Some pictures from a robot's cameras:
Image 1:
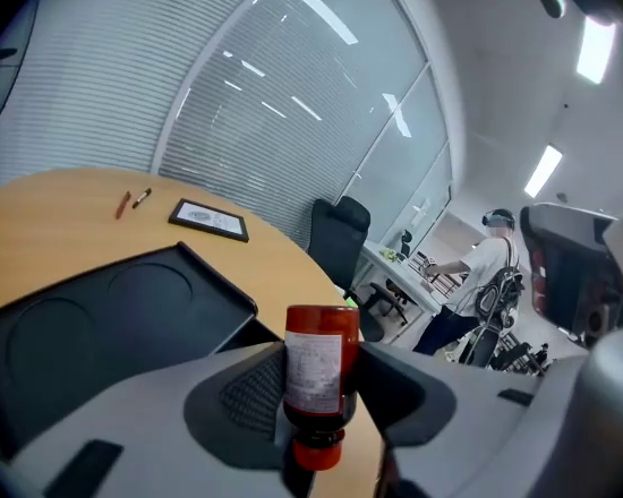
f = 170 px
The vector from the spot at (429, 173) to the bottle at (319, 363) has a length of 2436 millimeters.
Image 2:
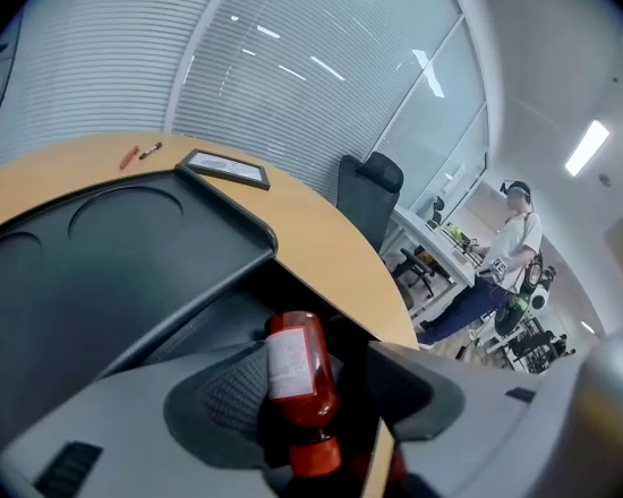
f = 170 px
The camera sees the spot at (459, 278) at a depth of 827 millimeters.
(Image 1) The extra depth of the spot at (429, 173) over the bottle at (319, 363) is 1701 millimeters.
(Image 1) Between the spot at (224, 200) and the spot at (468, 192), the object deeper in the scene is the spot at (468, 192).
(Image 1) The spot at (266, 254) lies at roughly 446 millimeters from the camera.
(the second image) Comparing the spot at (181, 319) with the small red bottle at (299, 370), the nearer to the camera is the spot at (181, 319).
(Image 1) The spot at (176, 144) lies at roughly 532 millimeters from the camera.
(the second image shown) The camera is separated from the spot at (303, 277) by 219 millimeters.
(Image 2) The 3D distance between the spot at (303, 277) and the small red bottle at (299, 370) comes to 137 millimeters.
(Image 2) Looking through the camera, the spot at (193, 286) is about 77 millimeters away.
